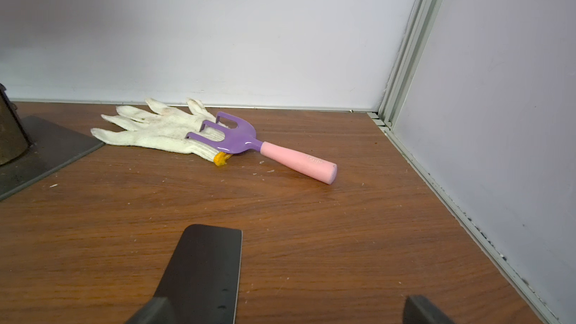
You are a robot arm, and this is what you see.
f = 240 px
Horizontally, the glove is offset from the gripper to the left.
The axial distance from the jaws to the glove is 0.277 m.
